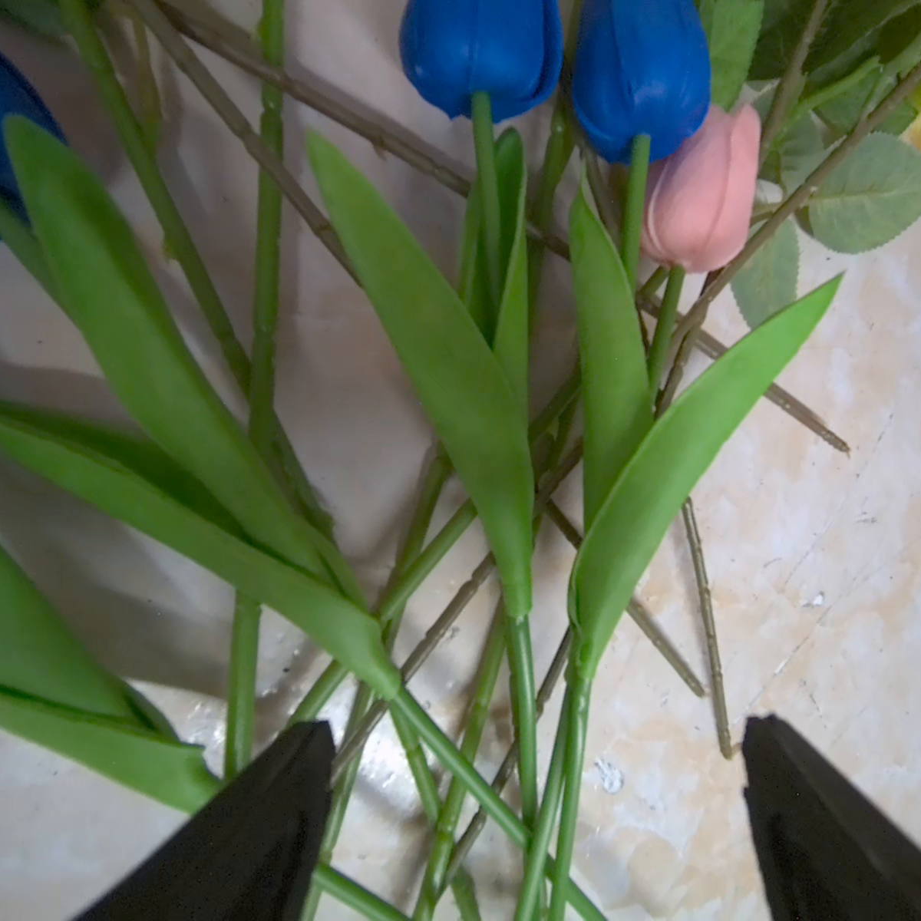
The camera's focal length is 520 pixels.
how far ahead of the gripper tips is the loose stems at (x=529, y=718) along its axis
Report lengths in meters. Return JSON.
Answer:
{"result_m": 0.04}
